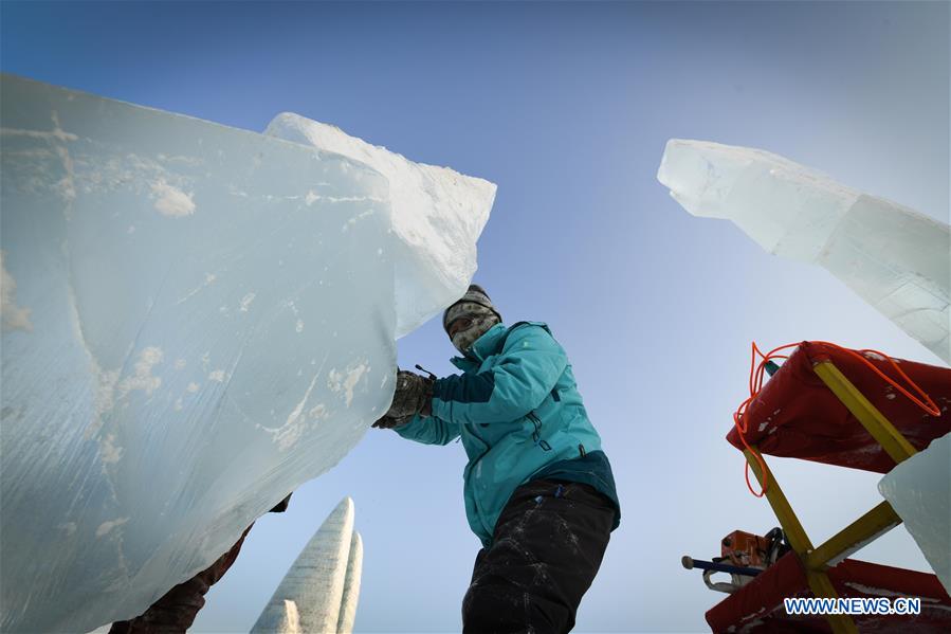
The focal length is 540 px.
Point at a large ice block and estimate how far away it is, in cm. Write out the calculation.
Pixel: (415, 216)
Edges: (290, 112), (468, 286)
Size in the image = sqrt((468 - 290)^2 + (286 - 112)^2) = 249 px
Real size: about 72.9 cm
Depth = focal length * real size / size in the image = 540 * 72.9 / 249 = 158.1 cm
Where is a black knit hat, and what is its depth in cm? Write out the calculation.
Pixel: (474, 299)
Edges: (442, 313), (488, 295)
Size in the image = sqrt((488 - 442)^2 + (313 - 295)^2) = 49 px
Real size: about 21.3 cm
Depth = focal length * real size / size in the image = 540 * 21.3 / 49 = 234.7 cm
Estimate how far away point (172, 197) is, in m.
1.08
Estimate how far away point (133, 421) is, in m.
1.02
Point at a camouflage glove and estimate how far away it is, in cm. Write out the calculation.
Pixel: (407, 399)
Edges: (385, 428), (425, 377)
Size in the image = sqrt((425 - 385)^2 + (428 - 377)^2) = 65 px
Real size: about 20.7 cm
Depth = focal length * real size / size in the image = 540 * 20.7 / 65 = 172.0 cm
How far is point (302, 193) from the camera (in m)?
1.24
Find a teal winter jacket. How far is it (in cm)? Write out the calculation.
Pixel: (508, 417)
Edges: (470, 525), (542, 324)
Size in the image = sqrt((542 - 470)^2 + (525 - 324)^2) = 214 px
Real size: about 65.8 cm
Depth = focal length * real size / size in the image = 540 * 65.8 / 214 = 166.0 cm
